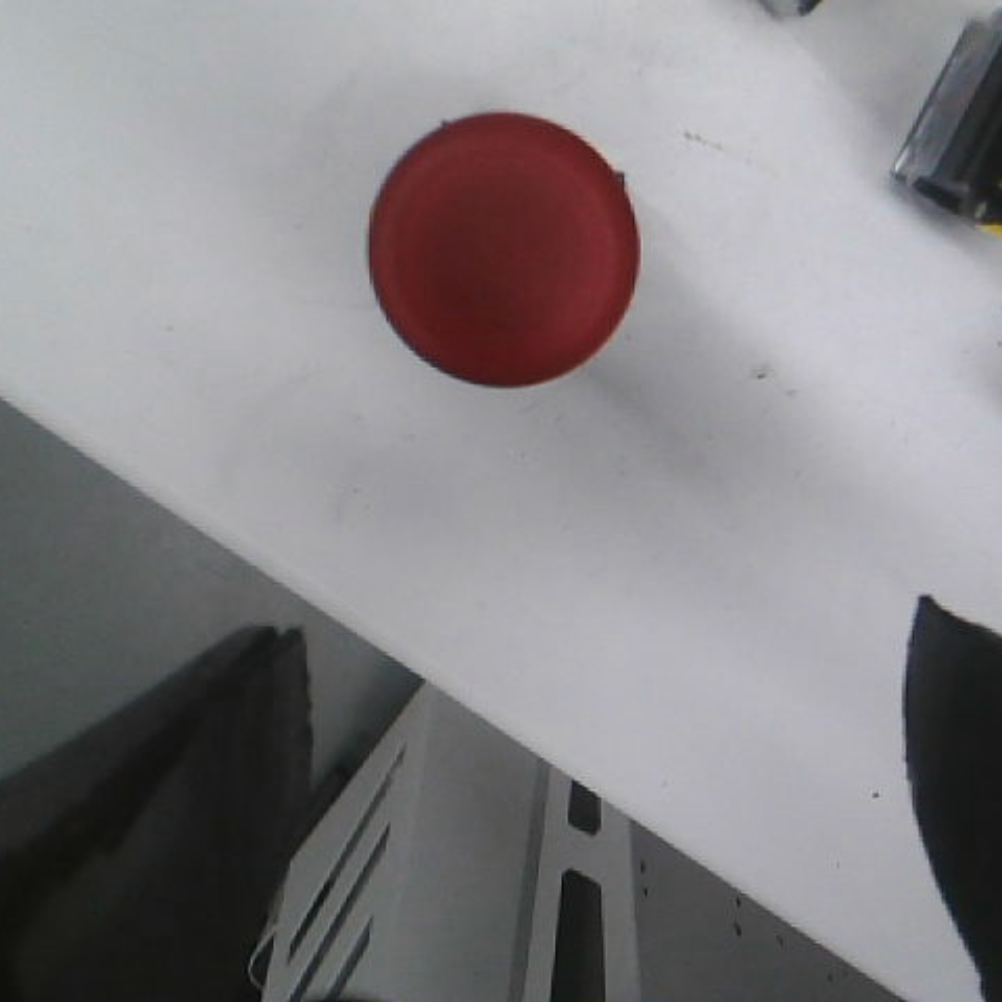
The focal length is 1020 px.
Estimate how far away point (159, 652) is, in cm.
105.1
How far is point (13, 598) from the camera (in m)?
1.02
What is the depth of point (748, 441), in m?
0.23
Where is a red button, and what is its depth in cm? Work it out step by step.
Pixel: (504, 251)
Opposite edges: (504, 113), (504, 385)
Apparent span = 385 - 113 = 272 px
True span ~ 3.7 cm
Depth = focal length * true span / apparent span = 1020 * 3.7 / 272 = 13.9 cm
